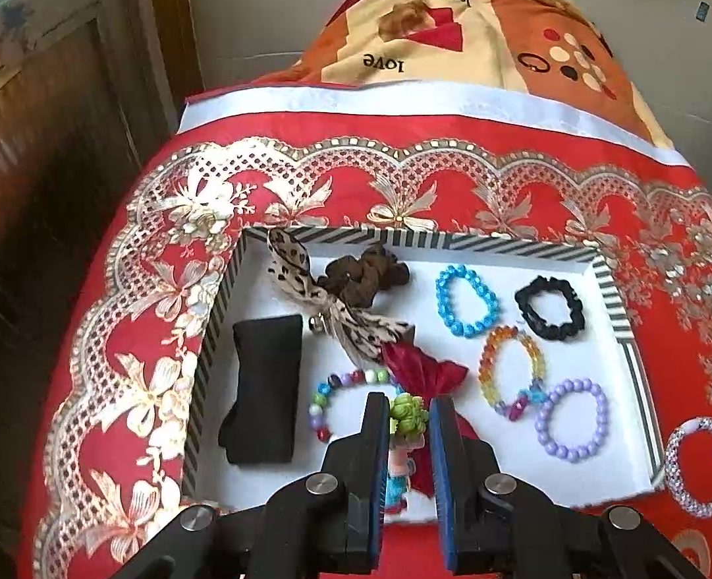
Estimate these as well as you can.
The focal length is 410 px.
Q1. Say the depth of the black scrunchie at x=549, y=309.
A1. From where the picture was taken, the black scrunchie at x=549, y=309 is about 0.331 m away.

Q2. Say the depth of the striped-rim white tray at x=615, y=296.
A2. From where the picture was taken, the striped-rim white tray at x=615, y=296 is about 0.301 m away.

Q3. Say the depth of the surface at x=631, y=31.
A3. From where the picture was taken, the surface at x=631, y=31 is about 0.551 m away.

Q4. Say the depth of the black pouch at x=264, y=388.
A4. From where the picture was taken, the black pouch at x=264, y=388 is about 0.256 m away.

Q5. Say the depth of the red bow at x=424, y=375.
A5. From where the picture was taken, the red bow at x=424, y=375 is about 0.273 m away.

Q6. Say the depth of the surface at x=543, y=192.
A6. From where the picture was taken, the surface at x=543, y=192 is about 0.414 m away.

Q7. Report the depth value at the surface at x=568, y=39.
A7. Seen from the camera, the surface at x=568, y=39 lies at a depth of 0.501 m.

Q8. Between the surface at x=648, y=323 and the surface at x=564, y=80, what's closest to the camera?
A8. Comparing how far the surface at x=648, y=323 and the surface at x=564, y=80 are from the camera, the nearer is the surface at x=648, y=323.

